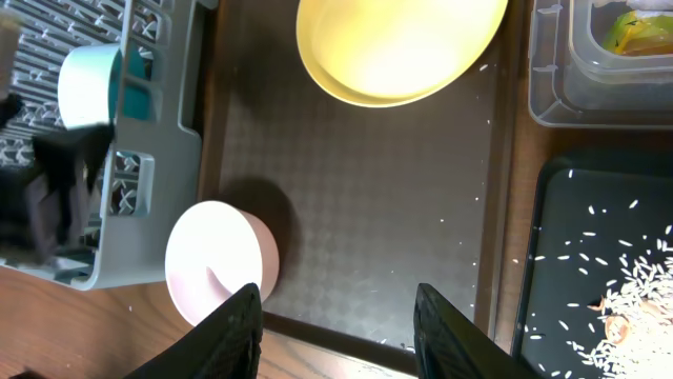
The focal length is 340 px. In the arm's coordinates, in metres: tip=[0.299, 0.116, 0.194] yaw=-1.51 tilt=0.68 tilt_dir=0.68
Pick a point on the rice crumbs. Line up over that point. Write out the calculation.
Rice crumbs: pixel (631, 305)
Where the gripper would land: (439, 257)
Error right in the picture ≈ 0.121 m
Error up in the picture ≈ -0.026 m
Picture right, in the arm's axes = (cos(yaw), sin(yaw)) = (cos(-1.51), sin(-1.51)) = (0.061, -0.998)
Picture up, in the arm's axes = (-sin(yaw), cos(yaw)) = (0.998, 0.061)
Move = error right * picture right + error up * picture up = 0.121 * (0.061, -0.998) + (-0.026) * (0.998, 0.061) = (-0.019, -0.122) m
New position = tip + move = (0.299, 0.116) + (-0.019, -0.122) = (0.280, -0.006) m
Length of the move = sqrt((-0.019)^2 + (-0.122)^2) = 0.123 m
Lined up before moving (within 0.02 m)? 0.123 >= 0.02, so no
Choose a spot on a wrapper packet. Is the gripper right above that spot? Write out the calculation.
Wrapper packet: pixel (636, 25)
Where the gripper would land: (439, 257)
Error right in the picture ≈ 0.128 m
Error up in the picture ≈ 0.150 m
Picture right, in the arm's axes = (cos(yaw), sin(yaw)) = (cos(-1.51), sin(-1.51)) = (0.061, -0.998)
Picture up, in the arm's axes = (-sin(yaw), cos(yaw)) = (0.998, 0.061)
Move = error right * picture right + error up * picture up = 0.128 * (0.061, -0.998) + 0.150 * (0.998, 0.061) = (0.158, -0.119) m
New position = tip + move = (0.299, 0.116) + (0.158, -0.119) = (0.457, -0.003) m
Length of the move = sqrt(0.158^2 + (-0.119)^2) = 0.198 m
Lined up (within 0.02 m)? 0.198 >= 0.02, so no
